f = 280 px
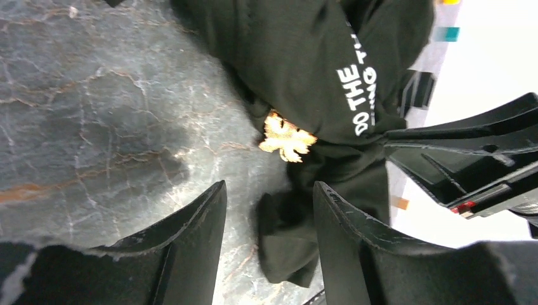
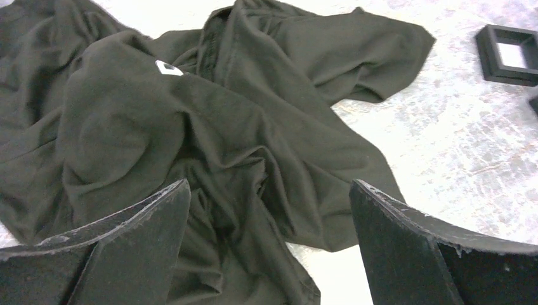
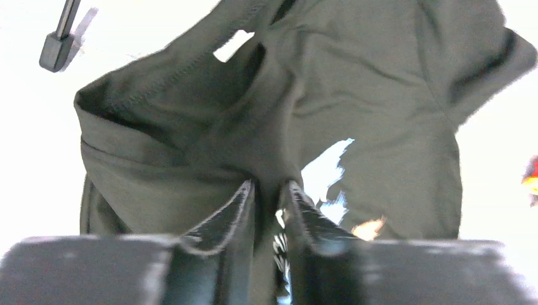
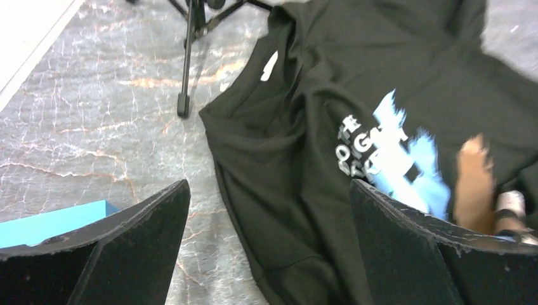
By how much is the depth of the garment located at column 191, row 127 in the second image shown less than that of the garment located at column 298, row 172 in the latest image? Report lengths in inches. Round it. 2 inches
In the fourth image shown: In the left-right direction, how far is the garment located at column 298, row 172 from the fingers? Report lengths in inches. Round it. Right: 1 inch
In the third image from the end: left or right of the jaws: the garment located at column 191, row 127 Left
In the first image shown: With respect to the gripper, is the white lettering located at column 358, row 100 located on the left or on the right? Right
